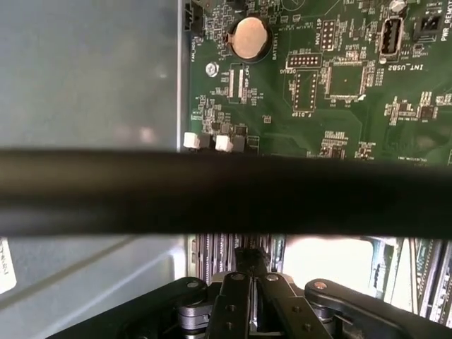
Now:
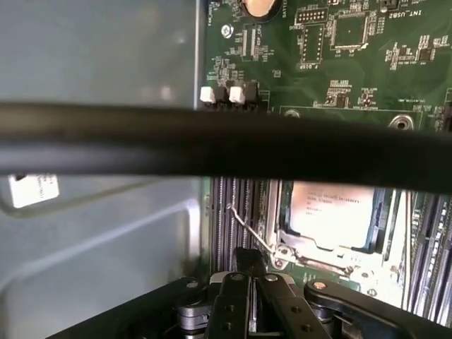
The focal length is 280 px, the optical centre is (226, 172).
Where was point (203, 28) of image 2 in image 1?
[186, 63]
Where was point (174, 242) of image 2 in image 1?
hidden
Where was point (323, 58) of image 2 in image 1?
[317, 106]
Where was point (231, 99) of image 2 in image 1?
[217, 148]
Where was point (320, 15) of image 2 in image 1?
[313, 61]
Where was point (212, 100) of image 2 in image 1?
[197, 146]
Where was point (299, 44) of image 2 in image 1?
[291, 90]
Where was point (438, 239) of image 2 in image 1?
[441, 305]
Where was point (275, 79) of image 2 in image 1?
[265, 125]
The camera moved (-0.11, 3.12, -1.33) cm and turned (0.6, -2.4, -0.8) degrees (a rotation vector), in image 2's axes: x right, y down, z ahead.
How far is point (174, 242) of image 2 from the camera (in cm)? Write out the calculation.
Match in image 1: hidden, so can't triangulate
Estimated depth ≈ 19.8 cm
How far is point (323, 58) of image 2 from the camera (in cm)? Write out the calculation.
Match in image 1: (317, 106)
Lens distortion: small
Without the rotation = (317, 106) rotated by (-0.6, 2.4, 0.8) degrees = (331, 110)
Parallax in y = 110 - 58 = 52 px
Pixels from centre = 110 - 172 = -62 px
Depth = (focal length * move down - pixels from centre * move ahead) / parallax = (280 * 3.12 - (-62) * (-1.33)) / 52 = (873.6 - 82.46) / 52 = 791.14 / 52 = 15.2 cm
